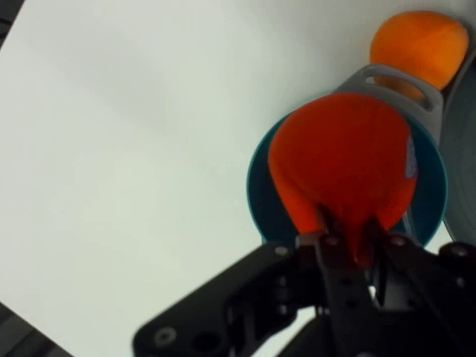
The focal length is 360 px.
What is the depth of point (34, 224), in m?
0.35
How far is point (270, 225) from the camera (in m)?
0.23
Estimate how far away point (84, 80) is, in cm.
29.5
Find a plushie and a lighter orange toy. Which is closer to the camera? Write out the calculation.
Plushie: at (343, 148), depth ≈ 15.3 cm
Lighter orange toy: at (419, 46), depth ≈ 21.4 cm
Compare the depths: 15.3 < 21.4
Closer to the camera: plushie
